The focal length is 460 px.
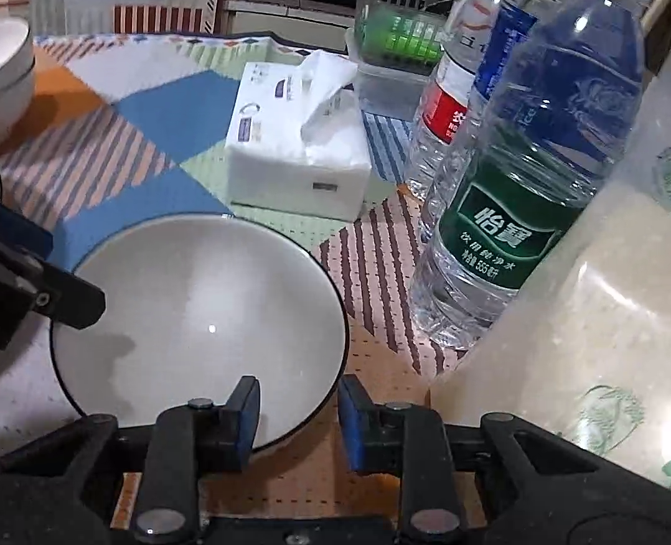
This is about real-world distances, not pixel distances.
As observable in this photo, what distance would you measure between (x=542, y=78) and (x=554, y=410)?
12.2 centimetres

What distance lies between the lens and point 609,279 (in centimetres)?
11.0

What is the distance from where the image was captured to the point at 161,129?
348 mm

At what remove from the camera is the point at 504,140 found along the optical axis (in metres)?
0.179

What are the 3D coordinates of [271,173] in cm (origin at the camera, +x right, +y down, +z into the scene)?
(-3.9, -6.1, 28.3)

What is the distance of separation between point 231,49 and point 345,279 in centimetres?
34.7

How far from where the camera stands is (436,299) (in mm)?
243

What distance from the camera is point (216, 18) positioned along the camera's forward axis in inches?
42.25

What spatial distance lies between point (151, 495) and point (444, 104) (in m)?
0.295

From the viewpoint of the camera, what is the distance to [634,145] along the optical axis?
0.127 metres

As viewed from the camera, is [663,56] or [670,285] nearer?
[670,285]

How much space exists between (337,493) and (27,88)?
1.166ft

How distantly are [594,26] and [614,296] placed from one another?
0.353 ft

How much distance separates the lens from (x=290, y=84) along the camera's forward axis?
0.309 metres

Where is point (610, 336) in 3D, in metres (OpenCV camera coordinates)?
(0.071, 0.016, 0.104)

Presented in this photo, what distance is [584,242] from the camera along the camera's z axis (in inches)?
4.90

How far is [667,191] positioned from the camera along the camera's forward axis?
0.103m

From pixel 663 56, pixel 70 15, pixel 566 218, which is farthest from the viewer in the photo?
pixel 70 15

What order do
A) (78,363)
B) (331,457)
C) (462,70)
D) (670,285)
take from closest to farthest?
(670,285) → (78,363) → (331,457) → (462,70)

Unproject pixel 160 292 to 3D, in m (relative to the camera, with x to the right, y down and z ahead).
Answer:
(-0.071, 0.008, 0.180)

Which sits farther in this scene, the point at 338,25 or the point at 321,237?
the point at 338,25

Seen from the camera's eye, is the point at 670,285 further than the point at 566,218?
No

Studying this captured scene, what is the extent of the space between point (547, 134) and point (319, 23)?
1.138 m
